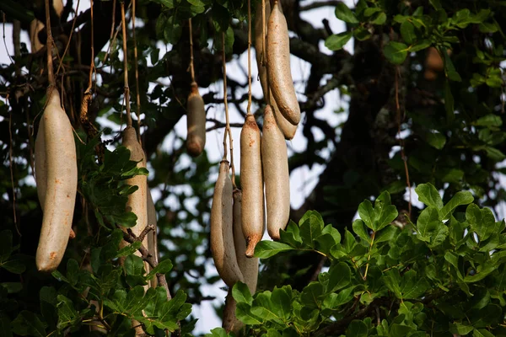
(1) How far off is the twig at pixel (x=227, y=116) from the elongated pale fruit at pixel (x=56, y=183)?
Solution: roughly 0.63 m
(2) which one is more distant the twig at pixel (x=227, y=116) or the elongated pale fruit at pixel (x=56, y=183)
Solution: The twig, it's more distant.
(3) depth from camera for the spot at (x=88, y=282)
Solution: Maybe 3.48 m.
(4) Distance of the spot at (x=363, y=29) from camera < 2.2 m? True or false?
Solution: False.
